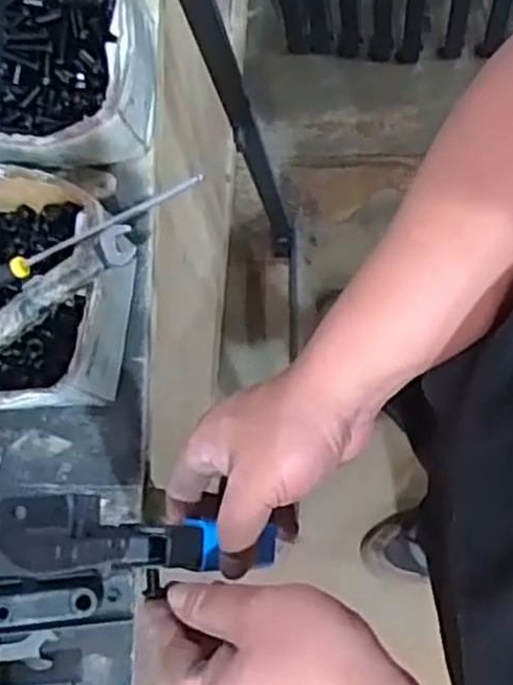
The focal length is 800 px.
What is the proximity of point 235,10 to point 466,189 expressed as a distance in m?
1.278

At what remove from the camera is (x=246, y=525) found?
430mm

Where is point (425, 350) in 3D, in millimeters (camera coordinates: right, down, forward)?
(87, 4, 404)

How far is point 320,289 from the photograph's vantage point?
1.388 meters

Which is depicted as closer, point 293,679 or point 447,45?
point 293,679

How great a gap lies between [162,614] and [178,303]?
663mm

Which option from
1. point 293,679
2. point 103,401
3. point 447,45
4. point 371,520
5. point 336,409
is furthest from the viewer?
point 447,45

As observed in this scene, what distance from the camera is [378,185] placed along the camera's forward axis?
1.443 meters

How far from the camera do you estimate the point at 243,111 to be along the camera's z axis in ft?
3.137

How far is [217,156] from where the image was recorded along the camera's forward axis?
48.43 inches

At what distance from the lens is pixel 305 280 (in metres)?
1.387

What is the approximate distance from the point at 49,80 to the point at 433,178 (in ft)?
1.184

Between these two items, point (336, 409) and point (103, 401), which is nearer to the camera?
point (336, 409)

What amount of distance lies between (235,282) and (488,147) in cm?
109.0

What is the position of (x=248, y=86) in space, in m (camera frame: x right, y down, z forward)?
(-0.012, -0.472, 1.474)

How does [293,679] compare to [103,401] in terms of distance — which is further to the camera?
[103,401]

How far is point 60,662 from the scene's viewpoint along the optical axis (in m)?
0.572

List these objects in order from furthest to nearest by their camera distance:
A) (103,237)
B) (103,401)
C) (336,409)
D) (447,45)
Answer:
1. (447,45)
2. (103,401)
3. (103,237)
4. (336,409)

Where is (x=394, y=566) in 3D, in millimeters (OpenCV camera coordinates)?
(221, 356, 1257)

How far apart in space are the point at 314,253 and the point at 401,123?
0.970 ft

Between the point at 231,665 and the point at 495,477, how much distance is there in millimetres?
154

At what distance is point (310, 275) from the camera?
4.546ft

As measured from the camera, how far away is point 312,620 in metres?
0.376
